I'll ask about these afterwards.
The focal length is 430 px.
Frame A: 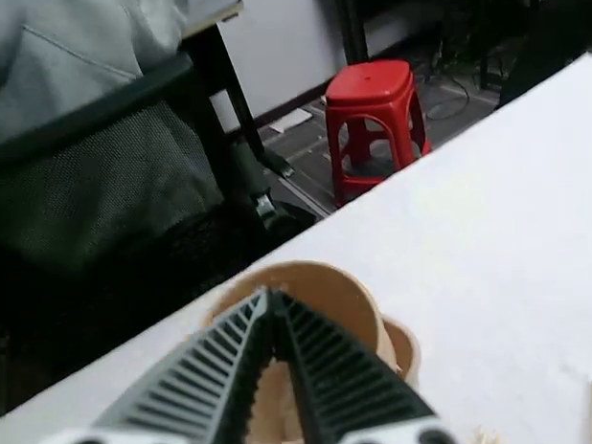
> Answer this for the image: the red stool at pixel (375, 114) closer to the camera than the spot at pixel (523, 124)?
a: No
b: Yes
a
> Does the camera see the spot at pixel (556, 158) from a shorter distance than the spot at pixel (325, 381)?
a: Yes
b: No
b
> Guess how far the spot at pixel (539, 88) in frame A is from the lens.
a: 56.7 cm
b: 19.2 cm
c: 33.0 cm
a
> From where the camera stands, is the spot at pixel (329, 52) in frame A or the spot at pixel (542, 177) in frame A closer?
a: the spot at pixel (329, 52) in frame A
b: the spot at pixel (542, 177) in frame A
b
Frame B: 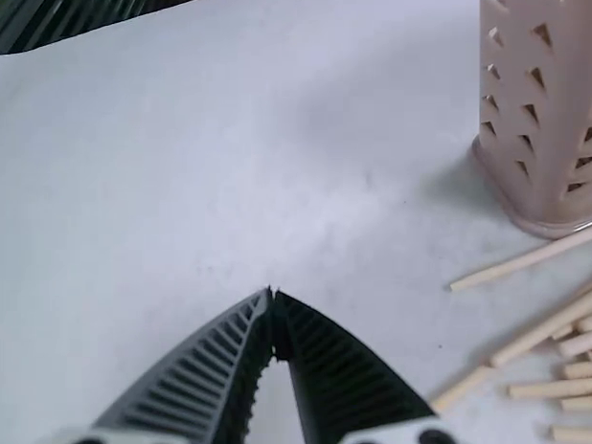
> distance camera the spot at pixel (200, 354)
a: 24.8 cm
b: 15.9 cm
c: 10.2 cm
c
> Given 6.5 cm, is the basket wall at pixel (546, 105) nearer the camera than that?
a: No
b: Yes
a
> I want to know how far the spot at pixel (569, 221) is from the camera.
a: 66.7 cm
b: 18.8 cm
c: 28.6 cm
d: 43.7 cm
b
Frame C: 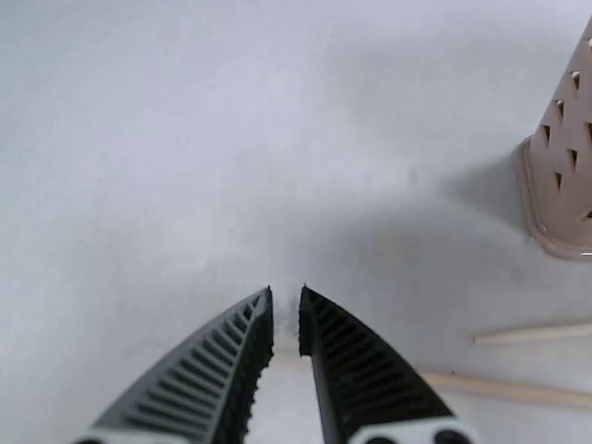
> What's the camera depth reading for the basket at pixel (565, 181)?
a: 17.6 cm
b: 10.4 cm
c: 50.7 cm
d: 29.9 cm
a
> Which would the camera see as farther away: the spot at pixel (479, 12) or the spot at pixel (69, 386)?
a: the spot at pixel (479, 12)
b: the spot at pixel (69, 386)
a
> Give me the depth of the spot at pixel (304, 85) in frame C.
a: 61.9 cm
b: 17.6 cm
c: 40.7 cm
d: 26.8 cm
d
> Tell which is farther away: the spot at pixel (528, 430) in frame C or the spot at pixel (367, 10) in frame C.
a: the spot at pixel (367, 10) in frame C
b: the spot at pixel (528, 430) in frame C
a
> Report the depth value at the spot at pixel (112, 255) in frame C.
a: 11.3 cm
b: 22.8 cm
b
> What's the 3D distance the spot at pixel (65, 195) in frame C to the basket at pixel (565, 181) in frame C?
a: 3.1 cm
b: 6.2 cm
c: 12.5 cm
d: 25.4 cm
d
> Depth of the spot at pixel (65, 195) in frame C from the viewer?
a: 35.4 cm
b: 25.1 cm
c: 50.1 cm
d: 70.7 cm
b
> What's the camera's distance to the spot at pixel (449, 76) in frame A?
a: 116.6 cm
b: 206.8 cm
b
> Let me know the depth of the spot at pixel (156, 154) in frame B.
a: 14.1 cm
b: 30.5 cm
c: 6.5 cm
b
